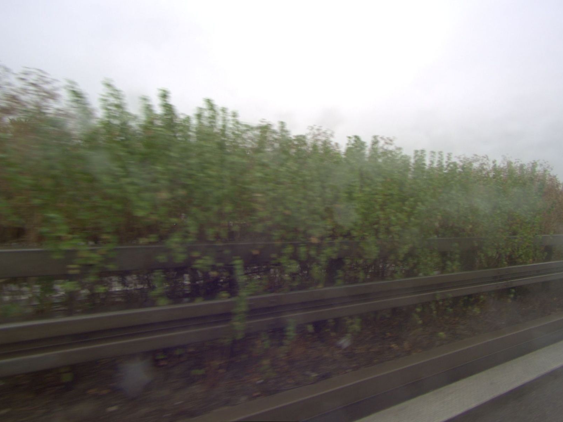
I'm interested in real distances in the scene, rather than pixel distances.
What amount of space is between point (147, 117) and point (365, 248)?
2220 millimetres

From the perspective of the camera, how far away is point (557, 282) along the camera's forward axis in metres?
7.65

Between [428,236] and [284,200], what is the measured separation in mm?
2370

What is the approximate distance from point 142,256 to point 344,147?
234 centimetres

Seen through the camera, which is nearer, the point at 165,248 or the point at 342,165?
the point at 165,248

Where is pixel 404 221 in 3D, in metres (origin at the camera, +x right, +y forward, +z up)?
(1.32, 3.79, -0.11)

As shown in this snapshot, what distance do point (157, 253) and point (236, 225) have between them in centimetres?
75

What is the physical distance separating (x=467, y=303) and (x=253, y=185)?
13.6 ft

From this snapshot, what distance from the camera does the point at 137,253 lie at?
2510 mm

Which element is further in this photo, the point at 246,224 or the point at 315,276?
the point at 315,276

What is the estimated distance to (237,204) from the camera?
9.25 feet

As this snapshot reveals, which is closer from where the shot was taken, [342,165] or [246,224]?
[246,224]

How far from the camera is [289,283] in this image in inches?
122

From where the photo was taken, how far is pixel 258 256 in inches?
116

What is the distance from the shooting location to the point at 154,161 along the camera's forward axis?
2579 mm

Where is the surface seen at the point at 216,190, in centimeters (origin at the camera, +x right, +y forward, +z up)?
(-48, 251, 15)

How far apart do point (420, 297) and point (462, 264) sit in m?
1.17

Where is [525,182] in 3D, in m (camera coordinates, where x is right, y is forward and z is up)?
(4.01, 5.90, 0.45)

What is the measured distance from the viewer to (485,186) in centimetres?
491

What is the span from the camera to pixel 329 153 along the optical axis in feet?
11.7

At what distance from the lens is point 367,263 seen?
3.74 m

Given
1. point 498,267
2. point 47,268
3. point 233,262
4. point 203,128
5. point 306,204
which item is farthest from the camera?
point 498,267

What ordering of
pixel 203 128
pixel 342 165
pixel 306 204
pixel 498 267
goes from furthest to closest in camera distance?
pixel 498 267, pixel 342 165, pixel 306 204, pixel 203 128
